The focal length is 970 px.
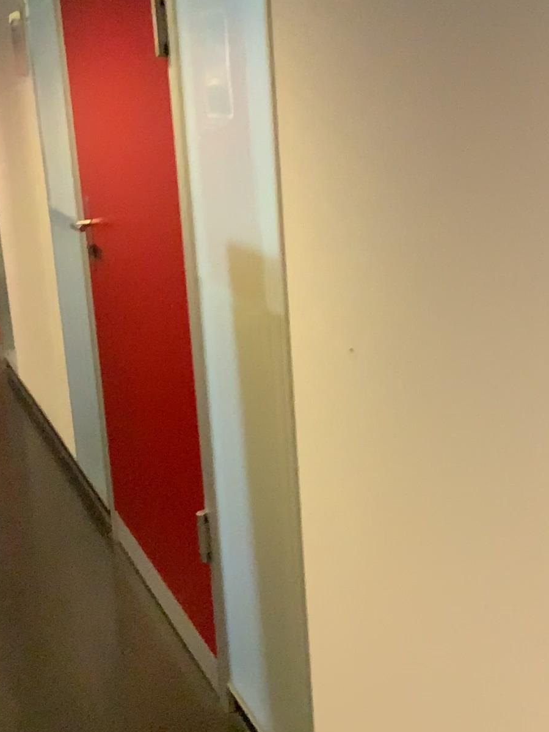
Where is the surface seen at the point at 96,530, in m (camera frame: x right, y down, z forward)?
(-0.59, 0.54, 3.26)

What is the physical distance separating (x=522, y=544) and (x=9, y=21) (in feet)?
10.3

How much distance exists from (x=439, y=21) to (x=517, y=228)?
258 mm

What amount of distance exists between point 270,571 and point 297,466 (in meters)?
0.34

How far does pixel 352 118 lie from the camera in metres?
1.31

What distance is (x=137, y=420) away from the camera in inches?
107

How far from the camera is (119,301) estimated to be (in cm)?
276

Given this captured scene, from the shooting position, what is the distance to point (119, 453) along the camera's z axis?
9.64 ft

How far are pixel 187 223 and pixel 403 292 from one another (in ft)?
2.96

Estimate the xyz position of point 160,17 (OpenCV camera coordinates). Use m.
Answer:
(-0.24, -0.73, 2.00)

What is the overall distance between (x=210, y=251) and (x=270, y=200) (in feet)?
1.14

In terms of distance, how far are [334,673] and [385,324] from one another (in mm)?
705

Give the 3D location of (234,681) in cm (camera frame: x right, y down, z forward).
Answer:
(-10, 74, 236)

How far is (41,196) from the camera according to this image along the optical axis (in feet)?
12.3

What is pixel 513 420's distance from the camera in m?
1.09

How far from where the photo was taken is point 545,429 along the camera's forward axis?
1.04m

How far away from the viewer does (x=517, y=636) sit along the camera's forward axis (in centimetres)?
117

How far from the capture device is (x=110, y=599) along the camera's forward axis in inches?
111
